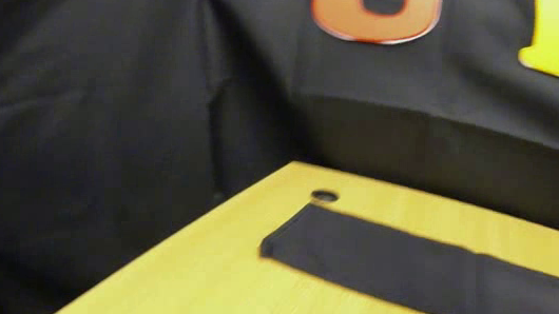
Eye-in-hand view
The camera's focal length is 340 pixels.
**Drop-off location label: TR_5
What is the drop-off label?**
The drop-off label is TR_5.

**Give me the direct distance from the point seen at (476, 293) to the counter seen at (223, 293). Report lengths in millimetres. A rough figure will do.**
308

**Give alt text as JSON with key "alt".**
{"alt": "A dark strip of fabric lying on a yellow tabletop in front of a black cloth backdrop"}

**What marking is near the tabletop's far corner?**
There is a dark, round hole-like spot near the far corner.

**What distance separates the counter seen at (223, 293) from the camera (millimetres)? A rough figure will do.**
332

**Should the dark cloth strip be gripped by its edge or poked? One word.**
Gripped

